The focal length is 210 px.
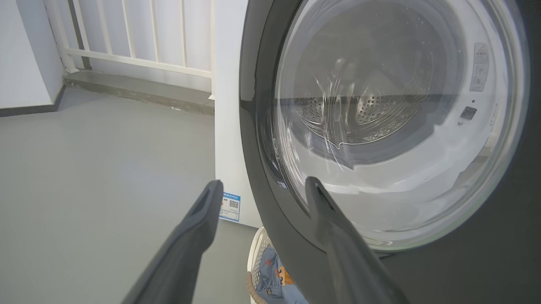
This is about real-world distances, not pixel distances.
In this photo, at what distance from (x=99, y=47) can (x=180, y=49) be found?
52.9cm

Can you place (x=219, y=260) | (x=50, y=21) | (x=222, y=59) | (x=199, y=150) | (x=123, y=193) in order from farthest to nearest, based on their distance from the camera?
(x=50, y=21)
(x=199, y=150)
(x=123, y=193)
(x=219, y=260)
(x=222, y=59)

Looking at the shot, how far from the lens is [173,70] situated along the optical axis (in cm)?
117.5

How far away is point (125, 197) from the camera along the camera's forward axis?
25.59 inches

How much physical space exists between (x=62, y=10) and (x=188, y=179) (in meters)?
1.286

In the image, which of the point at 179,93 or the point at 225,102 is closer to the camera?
the point at 225,102

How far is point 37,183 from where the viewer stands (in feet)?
2.100

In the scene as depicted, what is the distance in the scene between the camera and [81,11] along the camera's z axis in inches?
42.85

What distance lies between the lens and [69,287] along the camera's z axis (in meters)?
0.430

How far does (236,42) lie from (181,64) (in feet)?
3.076

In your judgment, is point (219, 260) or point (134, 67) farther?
point (134, 67)

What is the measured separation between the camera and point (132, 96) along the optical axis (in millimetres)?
1181

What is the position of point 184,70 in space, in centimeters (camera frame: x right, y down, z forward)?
(-47.3, -43.3, 116.4)

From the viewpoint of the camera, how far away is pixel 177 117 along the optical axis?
111.0 centimetres

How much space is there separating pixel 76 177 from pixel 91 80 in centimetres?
82.4

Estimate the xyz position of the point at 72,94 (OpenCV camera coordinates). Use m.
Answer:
(-1.138, -0.306, 1.161)

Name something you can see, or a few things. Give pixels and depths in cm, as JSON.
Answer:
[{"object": "blue label", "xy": [230, 207], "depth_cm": 58.2}]

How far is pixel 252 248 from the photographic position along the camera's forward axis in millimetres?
418
